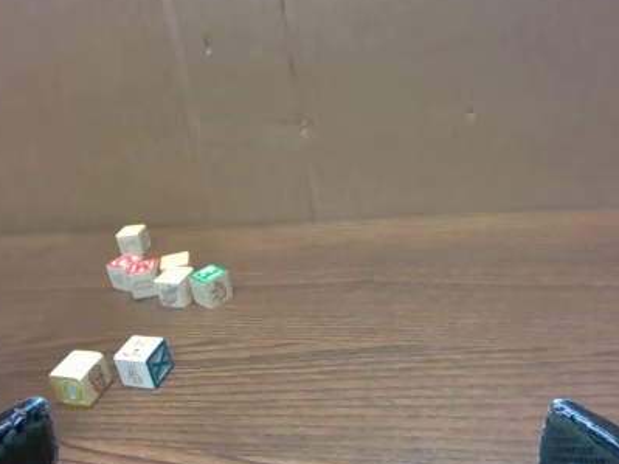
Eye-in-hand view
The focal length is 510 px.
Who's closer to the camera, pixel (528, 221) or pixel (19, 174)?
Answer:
Pixel (528, 221)
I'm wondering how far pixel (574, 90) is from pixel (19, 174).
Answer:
74.7 centimetres
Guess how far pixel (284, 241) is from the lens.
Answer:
61.4 centimetres
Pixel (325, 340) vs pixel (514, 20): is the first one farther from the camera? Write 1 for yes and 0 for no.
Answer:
0
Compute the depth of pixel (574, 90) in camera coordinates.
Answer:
52.7 centimetres
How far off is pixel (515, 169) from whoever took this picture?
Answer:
57.4 centimetres
